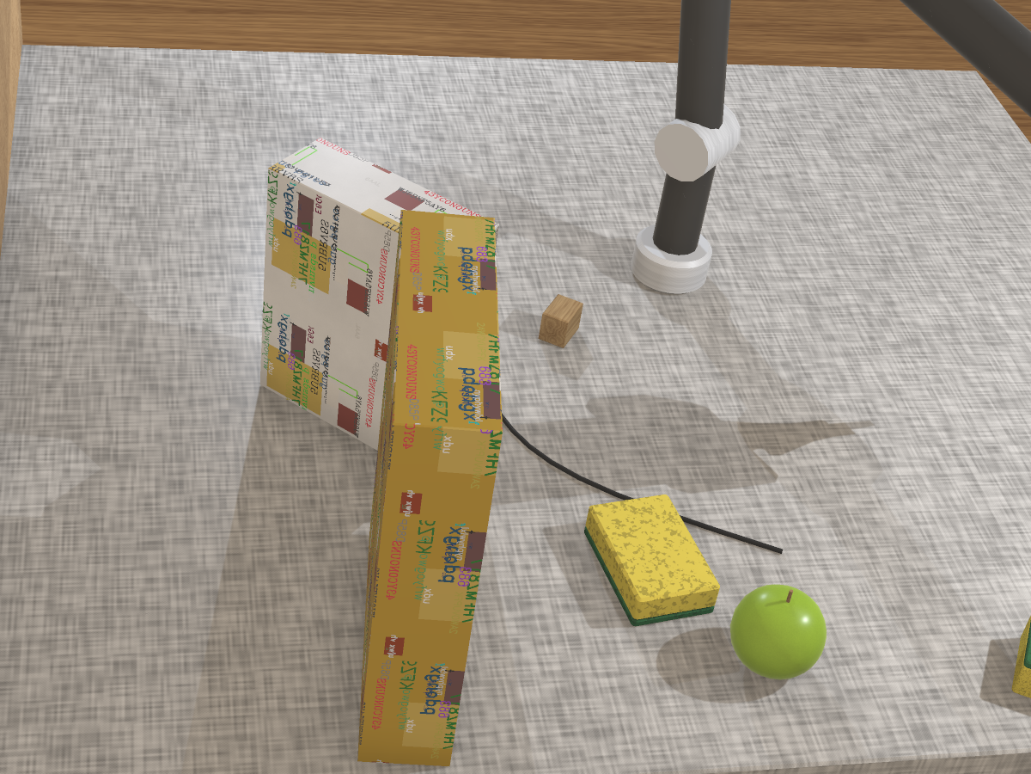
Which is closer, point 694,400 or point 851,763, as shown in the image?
point 851,763

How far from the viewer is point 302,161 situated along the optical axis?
1206mm

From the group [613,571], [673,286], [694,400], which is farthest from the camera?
[673,286]

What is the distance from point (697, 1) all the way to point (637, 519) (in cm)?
42.0

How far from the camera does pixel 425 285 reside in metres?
0.975

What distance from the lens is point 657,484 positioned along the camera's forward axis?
4.227 feet

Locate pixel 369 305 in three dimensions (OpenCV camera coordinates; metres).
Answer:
(-0.104, -0.058, 1.204)

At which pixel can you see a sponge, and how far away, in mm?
[650,560], 1185 mm

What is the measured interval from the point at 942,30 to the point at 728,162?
0.556 meters

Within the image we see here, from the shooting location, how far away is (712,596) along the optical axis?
1.177 m

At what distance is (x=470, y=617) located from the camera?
97.2 cm

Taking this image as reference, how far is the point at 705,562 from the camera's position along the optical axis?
1189 millimetres

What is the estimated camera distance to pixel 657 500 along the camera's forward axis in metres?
1.233

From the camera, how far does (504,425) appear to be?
1320mm

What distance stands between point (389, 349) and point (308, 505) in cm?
22.0

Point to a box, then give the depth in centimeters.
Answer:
[430, 486], 90.6 centimeters

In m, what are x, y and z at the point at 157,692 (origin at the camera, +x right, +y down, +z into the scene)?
(-0.228, 0.194, 1.075)

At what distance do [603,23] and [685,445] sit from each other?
85.80 inches
